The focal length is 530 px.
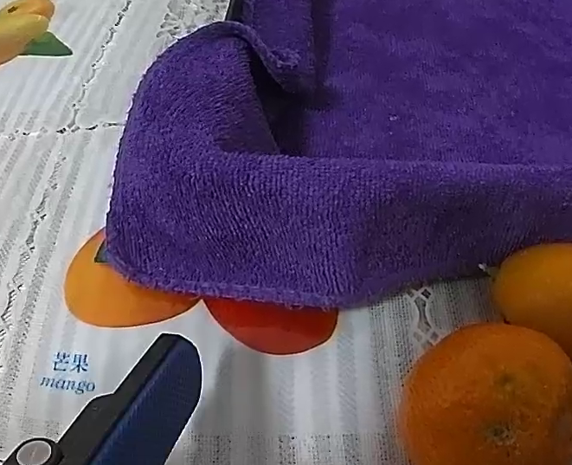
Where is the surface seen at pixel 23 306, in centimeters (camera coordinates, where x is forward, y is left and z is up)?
(14.5, 7.9, -2.3)

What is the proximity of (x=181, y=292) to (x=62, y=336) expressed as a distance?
38 mm

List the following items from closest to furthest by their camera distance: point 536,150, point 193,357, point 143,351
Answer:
1. point 193,357
2. point 143,351
3. point 536,150

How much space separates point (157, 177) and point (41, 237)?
55mm

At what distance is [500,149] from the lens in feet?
0.574

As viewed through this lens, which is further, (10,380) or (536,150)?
(536,150)

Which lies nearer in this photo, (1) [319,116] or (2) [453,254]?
(2) [453,254]

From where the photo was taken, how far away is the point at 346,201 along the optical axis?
12.2 centimetres

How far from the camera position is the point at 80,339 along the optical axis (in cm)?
14.0

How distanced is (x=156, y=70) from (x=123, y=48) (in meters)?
0.088

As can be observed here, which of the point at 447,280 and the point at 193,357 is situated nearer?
the point at 193,357

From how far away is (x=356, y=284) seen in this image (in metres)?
0.133

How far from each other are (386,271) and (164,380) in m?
0.064

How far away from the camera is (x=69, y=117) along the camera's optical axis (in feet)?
0.634

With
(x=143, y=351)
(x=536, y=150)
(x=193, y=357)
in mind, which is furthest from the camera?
(x=536, y=150)

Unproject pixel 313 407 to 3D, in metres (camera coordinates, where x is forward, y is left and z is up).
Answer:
(0.128, -0.005, -0.043)

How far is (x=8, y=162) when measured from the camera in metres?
0.180

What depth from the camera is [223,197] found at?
5.03 inches

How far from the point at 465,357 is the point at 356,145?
0.092 m

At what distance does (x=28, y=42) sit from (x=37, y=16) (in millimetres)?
26

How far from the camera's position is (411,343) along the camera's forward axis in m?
0.138

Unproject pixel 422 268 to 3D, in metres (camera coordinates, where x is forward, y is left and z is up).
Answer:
(0.139, -0.036, -0.010)

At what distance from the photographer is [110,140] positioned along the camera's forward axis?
0.185 metres
